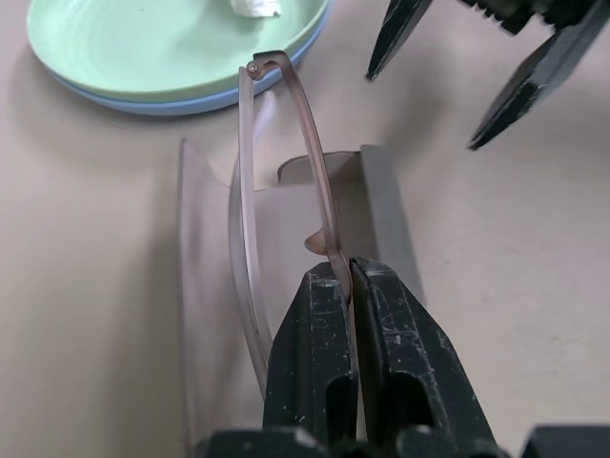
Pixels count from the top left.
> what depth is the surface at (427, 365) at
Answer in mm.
63
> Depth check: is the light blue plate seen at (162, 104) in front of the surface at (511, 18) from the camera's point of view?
No.
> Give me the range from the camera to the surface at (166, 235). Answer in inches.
7.6
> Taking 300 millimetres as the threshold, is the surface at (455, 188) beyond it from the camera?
No.
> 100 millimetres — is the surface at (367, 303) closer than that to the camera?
Yes.
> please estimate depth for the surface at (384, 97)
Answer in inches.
9.0
